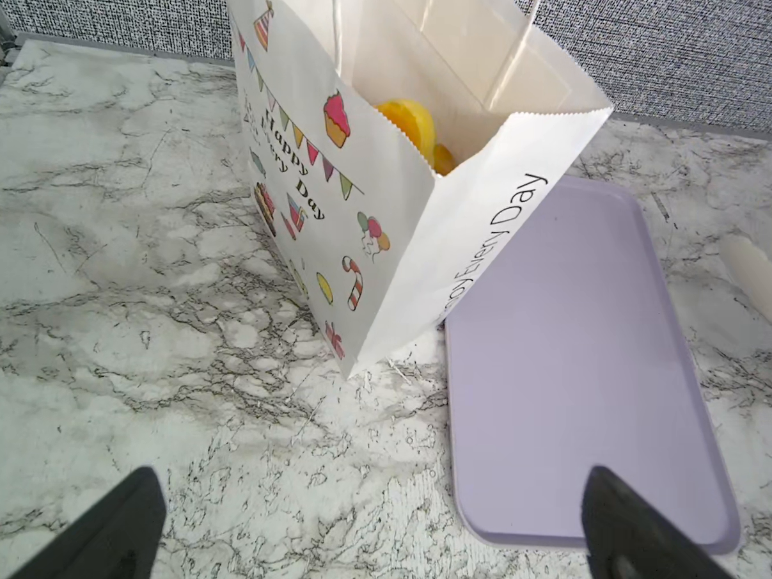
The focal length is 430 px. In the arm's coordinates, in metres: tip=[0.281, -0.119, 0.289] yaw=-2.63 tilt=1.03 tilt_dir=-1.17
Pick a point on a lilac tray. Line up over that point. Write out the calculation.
Lilac tray: pixel (574, 387)
Where the gripper would land: (293, 519)
Error right in the picture: about 0.263 m
Error up in the picture: about 0.103 m
Picture right, in the arm's axes = (cos(yaw), sin(yaw)) = (cos(-2.63), sin(-2.63)) = (-0.872, -0.490)
Picture up, in the arm's axes = (-sin(yaw), cos(yaw)) = (0.490, -0.872)
Move = error right * picture right + error up * picture up = 0.263 * (-0.872, -0.490) + 0.103 * (0.490, -0.872) = (-0.179, -0.219) m
Goal = tip + move = (0.281, -0.119) + (-0.179, -0.219) = (0.102, -0.338) m
Length of the move = sqrt((-0.179)^2 + (-0.219)^2) = 0.283 m
Already lined up (within 0.02 m)? 0.283 >= 0.02, so no
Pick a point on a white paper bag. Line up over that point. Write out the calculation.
White paper bag: pixel (390, 235)
Where the gripper would land: (293, 519)
Error right in the picture: about 0.026 m
Error up in the picture: about 0.107 m
Picture right, in the arm's axes = (cos(yaw), sin(yaw)) = (cos(-2.63), sin(-2.63)) = (-0.872, -0.490)
Picture up, in the arm's axes = (-sin(yaw), cos(yaw)) = (0.490, -0.872)
Move = error right * picture right + error up * picture up = 0.026 * (-0.872, -0.490) + 0.107 * (0.490, -0.872) = (0.030, -0.106) m
Goal = tip + move = (0.281, -0.119) + (0.030, -0.106) = (0.311, -0.225) m
Length of the move = sqrt(0.030^2 + (-0.106)^2) = 0.110 m
Already lined up (within 0.02 m)? 0.110 >= 0.02, so no
